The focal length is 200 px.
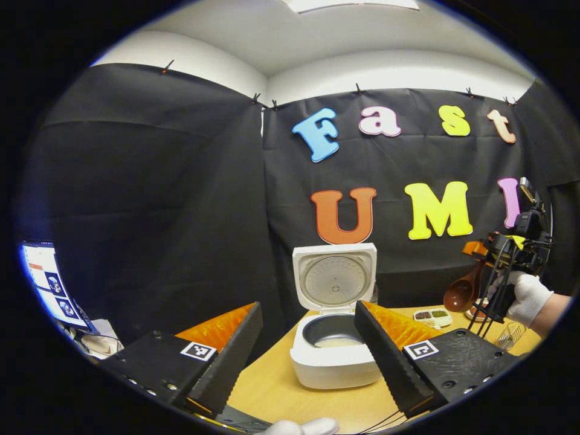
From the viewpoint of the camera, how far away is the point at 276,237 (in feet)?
3.32

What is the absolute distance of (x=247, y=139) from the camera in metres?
0.96

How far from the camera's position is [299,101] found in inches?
39.02

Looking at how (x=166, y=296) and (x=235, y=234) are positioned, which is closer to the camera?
(x=166, y=296)

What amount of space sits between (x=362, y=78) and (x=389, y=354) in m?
1.53

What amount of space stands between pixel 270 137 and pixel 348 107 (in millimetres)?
493

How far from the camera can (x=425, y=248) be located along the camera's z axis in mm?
681

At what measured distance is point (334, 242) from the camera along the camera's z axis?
0.88 m

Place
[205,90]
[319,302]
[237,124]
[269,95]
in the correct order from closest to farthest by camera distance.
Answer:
1. [319,302]
2. [205,90]
3. [237,124]
4. [269,95]

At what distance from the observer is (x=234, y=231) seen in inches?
33.77

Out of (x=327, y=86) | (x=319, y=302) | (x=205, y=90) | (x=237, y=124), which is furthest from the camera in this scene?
(x=327, y=86)

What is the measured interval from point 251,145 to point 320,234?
0.65 metres

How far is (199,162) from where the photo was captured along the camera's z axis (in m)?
0.73

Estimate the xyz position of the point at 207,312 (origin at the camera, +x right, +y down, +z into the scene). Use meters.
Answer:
(-0.365, 0.449, 0.677)

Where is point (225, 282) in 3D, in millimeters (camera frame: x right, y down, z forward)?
(-293, 320, 773)

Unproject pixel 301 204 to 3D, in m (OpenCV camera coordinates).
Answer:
(0.056, -0.074, 0.969)

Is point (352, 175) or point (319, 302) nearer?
point (319, 302)

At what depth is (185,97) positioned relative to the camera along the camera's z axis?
59.6 centimetres

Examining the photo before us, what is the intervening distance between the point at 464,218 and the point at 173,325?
1.35 meters

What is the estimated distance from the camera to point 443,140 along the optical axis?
64.3 cm

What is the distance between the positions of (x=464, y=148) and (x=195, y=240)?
1.32 metres

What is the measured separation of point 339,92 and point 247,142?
0.65 meters

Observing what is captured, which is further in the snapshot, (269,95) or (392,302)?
(269,95)
